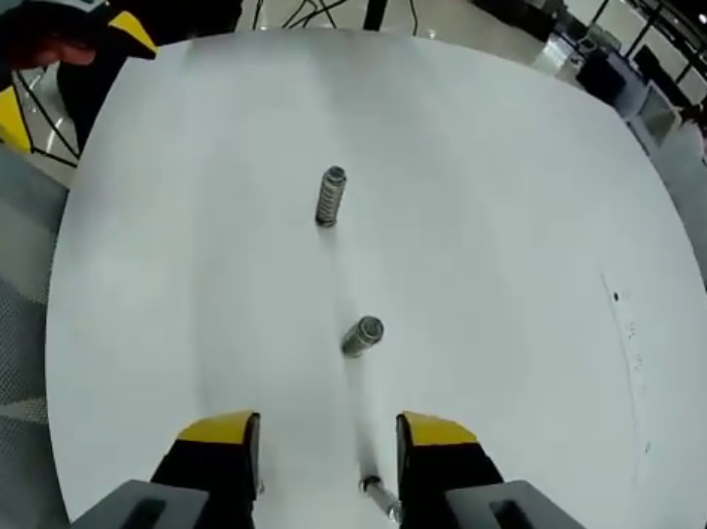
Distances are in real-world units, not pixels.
### Estimate the distance that separates the spot at (438, 316) and the spot at (175, 114). Roughly is fine. Don't use digits.
Thirty-three centimetres

### If I'm looking through this camera, how far away is the spot at (263, 322)? Roughly is fine. Don't use digits.
Twenty-one centimetres

### Give the 3D distance separating the spot at (263, 322) and the spot at (523, 123). Roughly is fine. Don't use digits.
Forty-five centimetres

### How big is the depth gap between the spot at (175, 114) and the spot at (68, 314)? Roughly is fine. Don't use digits.
Ten centimetres

### What is the distance between the camera and the spot at (440, 295)? Roughly is fine. Don't use digits.
Twenty-four centimetres

### What's the distance from my viewpoint to the spot at (438, 316)? Roughly is fine. Don't use digits.
Twenty-three centimetres

